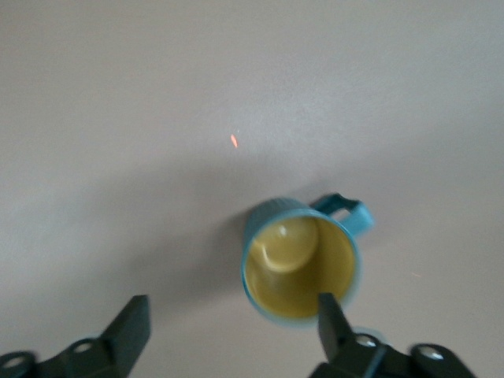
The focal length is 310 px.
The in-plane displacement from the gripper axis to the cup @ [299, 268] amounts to 2.2 in right and 1.3 in down.
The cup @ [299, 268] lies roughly 5.9 in from the fingertips.
